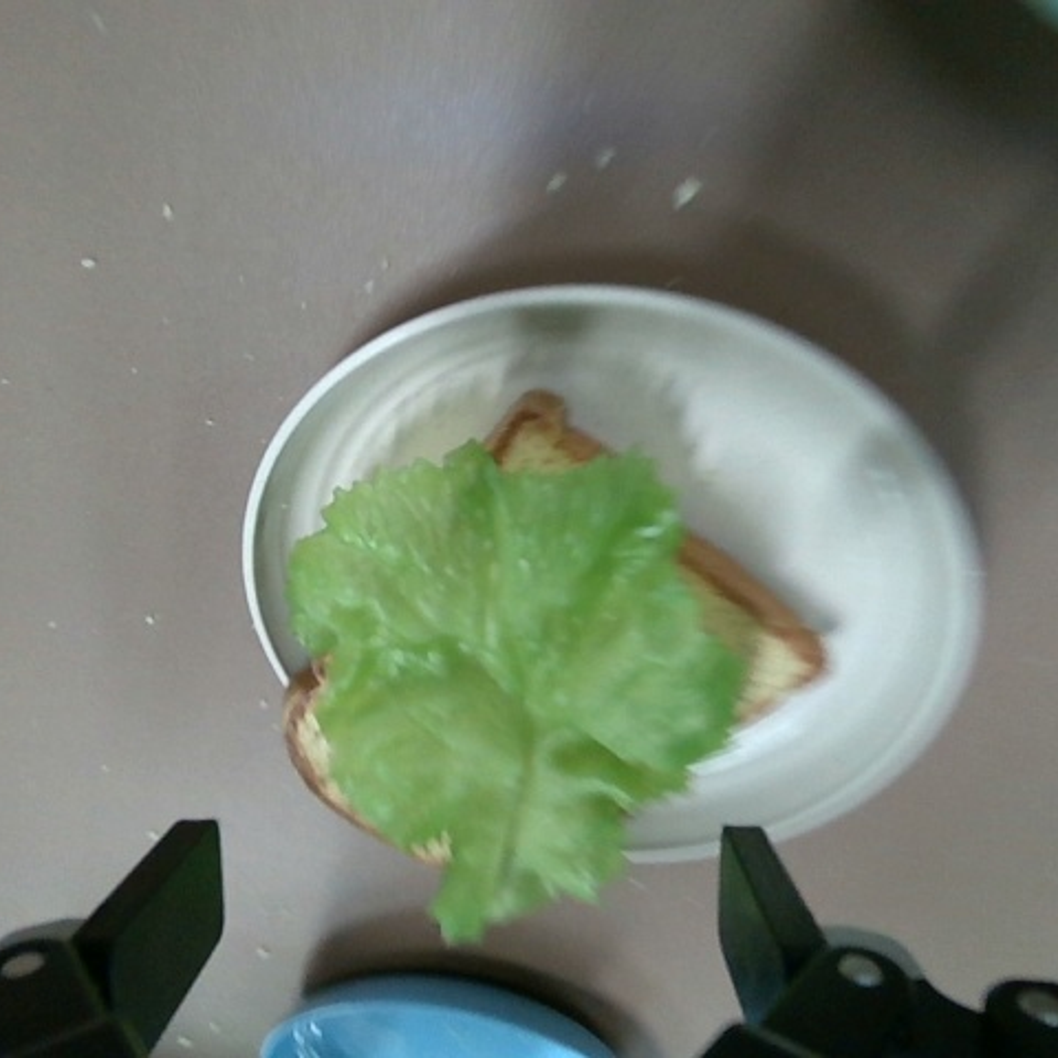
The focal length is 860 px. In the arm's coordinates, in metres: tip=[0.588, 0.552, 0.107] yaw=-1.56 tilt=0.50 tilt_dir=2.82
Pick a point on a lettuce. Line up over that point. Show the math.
Lettuce: pixel (505, 640)
Going straight down, the gripper lands at: (521, 674)
Gap right in the image ≈ -0.004 m
Gap up in the image ≈ 0.008 m
Image right, in the arm's axes = (cos(yaw), sin(yaw)) = (cos(-1.56), sin(-1.56)) = (0.011, -1.000)
Image up, in the arm's axes = (-sin(yaw), cos(yaw)) = (1.000, 0.011)
Move = gap right * image right + gap up * image up = -0.004 * (0.011, -1.000) + 0.008 * (1.000, 0.011) = (0.008, 0.004) m
New position = tip + move = (0.588, 0.552) + (0.008, 0.004) = (0.596, 0.556) m
Distance to move = sqrt(0.008^2 + 0.004^2) = 0.009 m
Lined up to begin with (within 0.02 m)? 0.009 < 0.02, so yes
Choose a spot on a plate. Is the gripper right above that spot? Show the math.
Plate: pixel (860, 486)
Going straight down, the gripper lands at: (521, 674)
Gap right in the image ≈ 0.080 m
Gap up in the image ≈ 0.028 m
Image right, in the arm's axes = (cos(yaw), sin(yaw)) = (cos(-1.56), sin(-1.56)) = (0.011, -1.000)
Image up, in the arm's axes = (-sin(yaw), cos(yaw)) = (1.000, 0.011)
Move = gap right * image right + gap up * image up = 0.080 * (0.011, -1.000) + 0.028 * (1.000, 0.011) = (0.029, -0.080) m
New position = tip + move = (0.588, 0.552) + (0.029, -0.080) = (0.617, 0.472) m
Distance to move = sqrt(0.029^2 + (-0.080)^2) = 0.085 m
Lined up (within 0.02 m)? 0.085 >= 0.02, so no
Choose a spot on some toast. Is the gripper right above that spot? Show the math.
Toast: pixel (768, 640)
Going straight down, the gripper lands at: (521, 674)
Gap right in the image ≈ 0.062 m
Gap up in the image ≈ -0.017 m, ignoring height (the point only appears above the landing spot because of the viewpoint)
Image right, in the arm's axes = (cos(yaw), sin(yaw)) = (cos(-1.56), sin(-1.56)) = (0.011, -1.000)
Image up, in the arm's axes = (-sin(yaw), cos(yaw)) = (1.000, 0.011)
Move = gap right * image right + gap up * image up = 0.062 * (0.011, -1.000) + (-0.017) * (1.000, 0.011) = (-0.016, -0.062) m
New position = tip + move = (0.588, 0.552) + (-0.016, -0.062) = (0.572, 0.490) m
Distance to move = sqrt((-0.016)^2 + (-0.062)^2) = 0.064 m
Lined up (within 0.02 m)? 0.064 >= 0.02, so no
